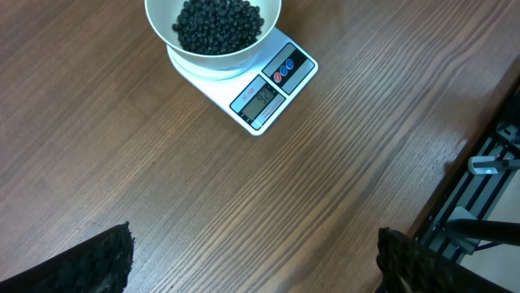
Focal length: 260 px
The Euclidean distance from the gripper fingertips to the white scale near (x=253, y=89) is 312 mm.
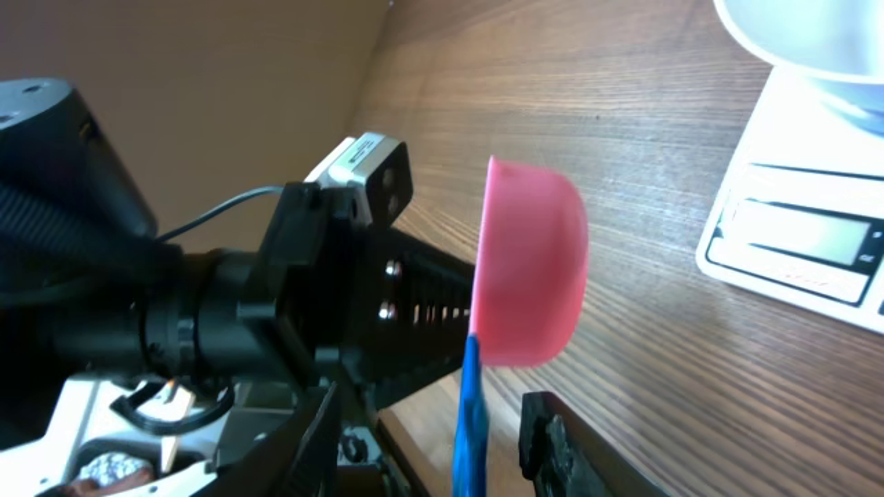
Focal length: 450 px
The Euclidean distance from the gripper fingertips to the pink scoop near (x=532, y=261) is 55 mm.
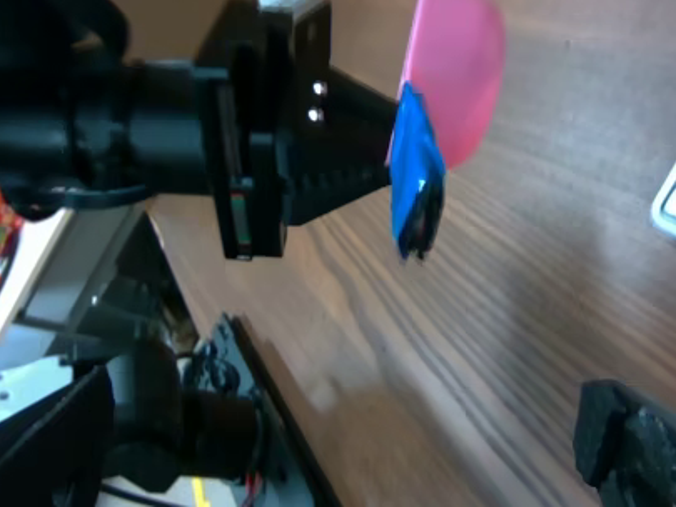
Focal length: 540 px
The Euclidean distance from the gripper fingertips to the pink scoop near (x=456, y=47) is 133 mm.
